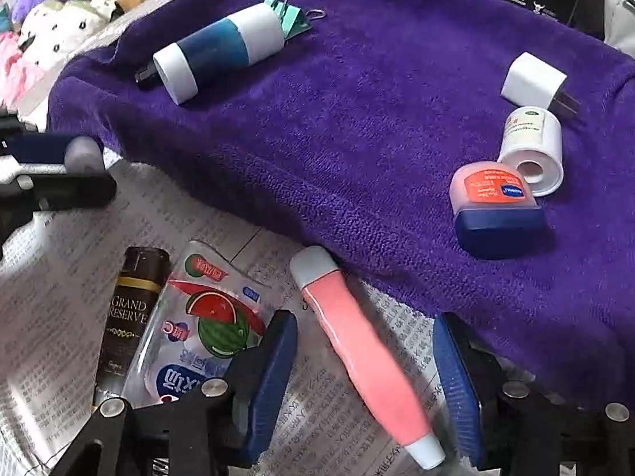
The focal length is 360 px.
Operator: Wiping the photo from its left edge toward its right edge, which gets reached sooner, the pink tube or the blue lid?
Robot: the pink tube
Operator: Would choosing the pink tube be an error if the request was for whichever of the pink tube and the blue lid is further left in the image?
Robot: no
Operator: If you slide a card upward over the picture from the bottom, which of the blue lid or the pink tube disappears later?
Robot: the blue lid
